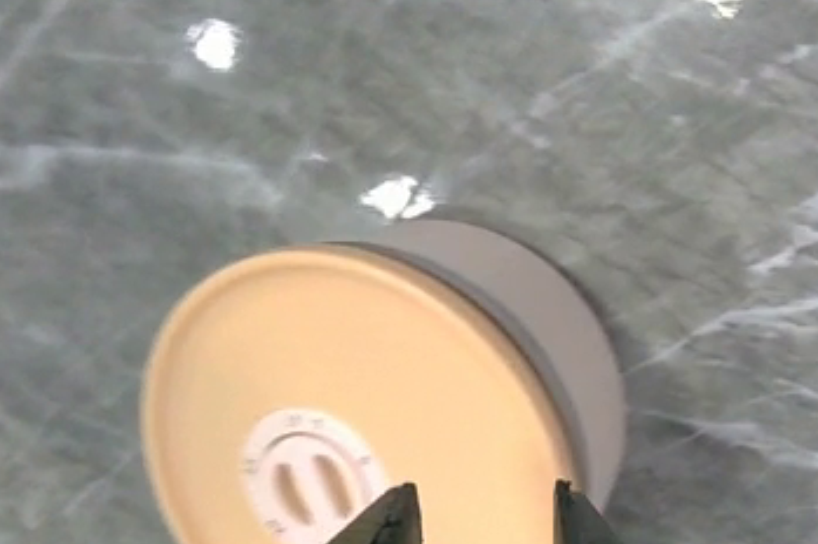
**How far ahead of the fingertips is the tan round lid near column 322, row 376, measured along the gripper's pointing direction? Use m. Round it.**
roughly 0.06 m

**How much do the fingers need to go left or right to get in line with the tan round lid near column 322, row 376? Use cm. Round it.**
left: 4 cm

